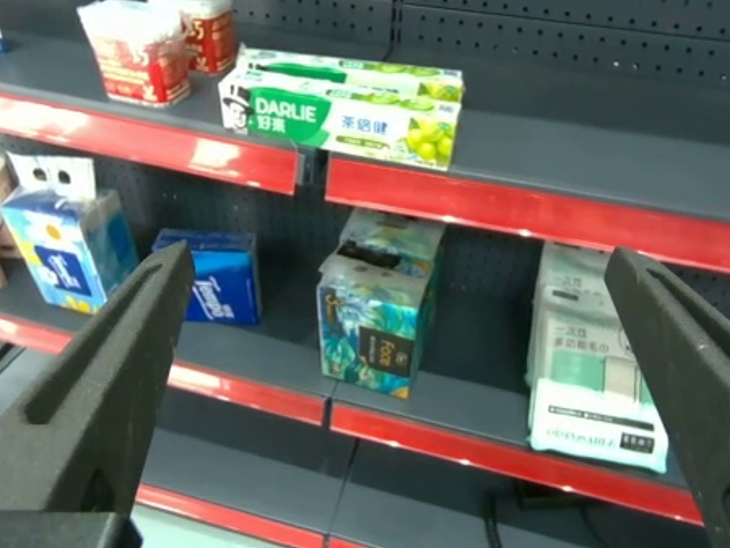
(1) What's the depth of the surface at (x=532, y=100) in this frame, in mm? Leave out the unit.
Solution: 608
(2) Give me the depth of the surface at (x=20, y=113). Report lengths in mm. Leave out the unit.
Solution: 571
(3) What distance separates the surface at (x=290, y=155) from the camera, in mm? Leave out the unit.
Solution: 504
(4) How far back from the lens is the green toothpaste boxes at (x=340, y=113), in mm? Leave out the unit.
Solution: 482
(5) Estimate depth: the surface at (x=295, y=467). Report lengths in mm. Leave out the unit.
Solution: 1074
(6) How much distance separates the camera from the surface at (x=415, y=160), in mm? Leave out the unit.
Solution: 488
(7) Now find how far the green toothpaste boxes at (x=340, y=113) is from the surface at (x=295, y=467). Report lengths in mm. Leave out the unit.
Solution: 807
